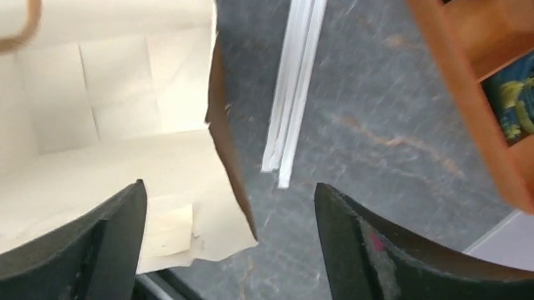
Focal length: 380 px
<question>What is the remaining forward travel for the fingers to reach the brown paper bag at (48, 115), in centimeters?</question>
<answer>20.6 cm.</answer>
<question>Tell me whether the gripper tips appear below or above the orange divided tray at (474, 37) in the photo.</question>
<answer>Below.</answer>
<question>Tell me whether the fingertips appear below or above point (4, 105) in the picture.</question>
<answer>Below.</answer>
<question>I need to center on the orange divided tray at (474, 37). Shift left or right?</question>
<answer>Right.</answer>
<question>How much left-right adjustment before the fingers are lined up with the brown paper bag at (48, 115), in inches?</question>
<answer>Left: 7.8 in.</answer>
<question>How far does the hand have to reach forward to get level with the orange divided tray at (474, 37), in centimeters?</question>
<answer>26.9 cm.</answer>
